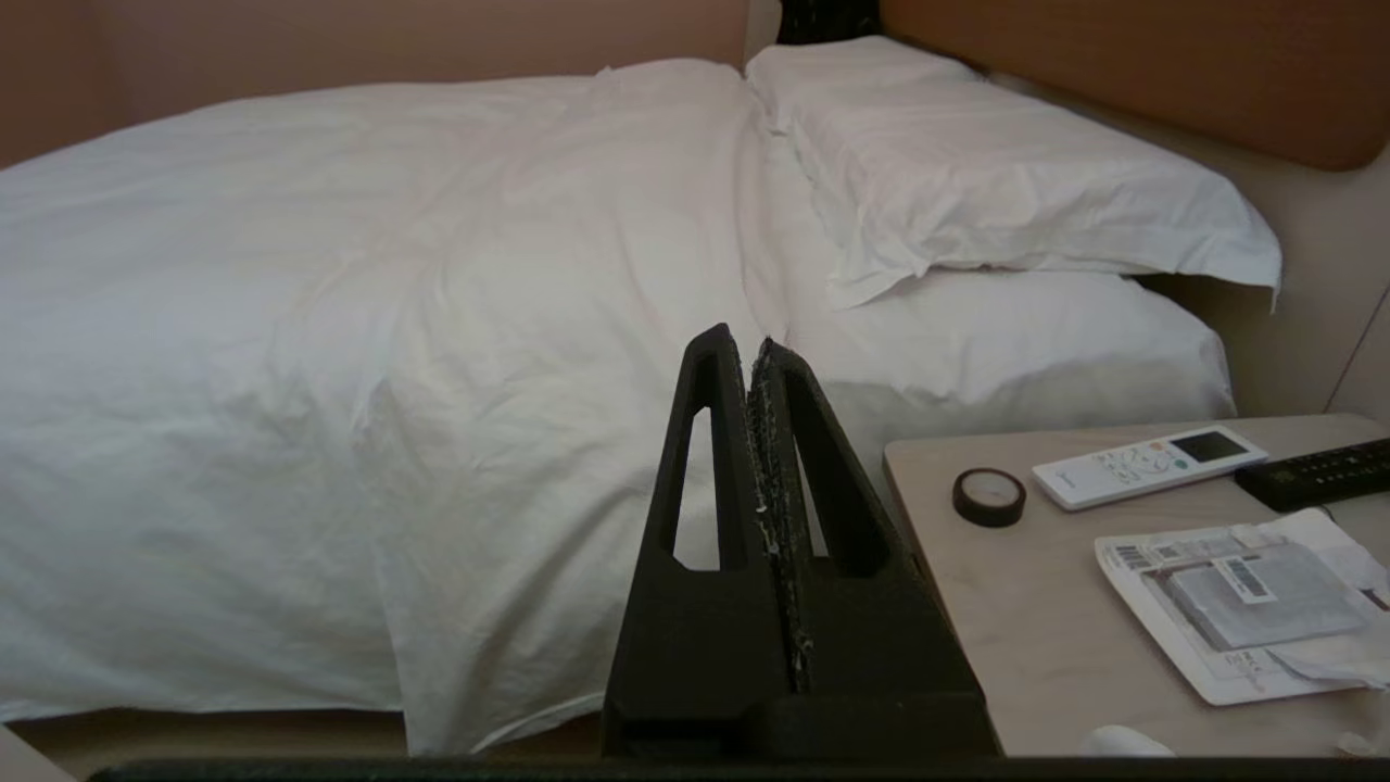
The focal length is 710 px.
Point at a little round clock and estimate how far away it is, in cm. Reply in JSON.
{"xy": [989, 497], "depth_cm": 56.9}
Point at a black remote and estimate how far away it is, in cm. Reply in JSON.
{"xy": [1321, 475], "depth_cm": 56.9}
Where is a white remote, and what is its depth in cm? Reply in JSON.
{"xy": [1148, 465], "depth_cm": 59.5}
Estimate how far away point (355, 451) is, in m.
0.665
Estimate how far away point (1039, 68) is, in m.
1.159
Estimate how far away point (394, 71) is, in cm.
267.8
